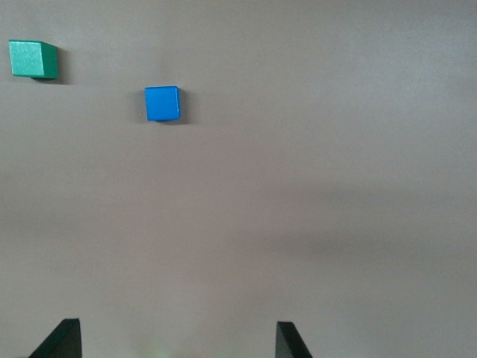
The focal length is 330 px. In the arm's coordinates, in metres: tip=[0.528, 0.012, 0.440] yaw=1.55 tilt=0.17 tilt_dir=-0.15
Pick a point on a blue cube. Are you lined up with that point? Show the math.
Blue cube: at (162, 98)
Where the gripper would land: (200, 171)
Gap right in the image ≈ -0.055 m
Gap up in the image ≈ 0.122 m
Image right, in the arm's axes = (cos(yaw), sin(yaw)) = (cos(1.55), sin(1.55)) = (0.021, 1.000)
Image up, in the arm's axes = (-sin(yaw), cos(yaw)) = (-1.000, 0.021)
Move = gap right × image right + gap up × image up = -0.055 × (0.021, 1.000) + 0.122 × (-1.000, 0.021) = (-0.123, -0.052) m
Goal = tip + move = (0.528, 0.012) + (-0.123, -0.052) = (0.405, -0.040) m
Distance to move = √((-0.123)² + (-0.052)²) = 0.134 m
Lined up (within 0.02 m)? 0.134 ≥ 0.02, so no
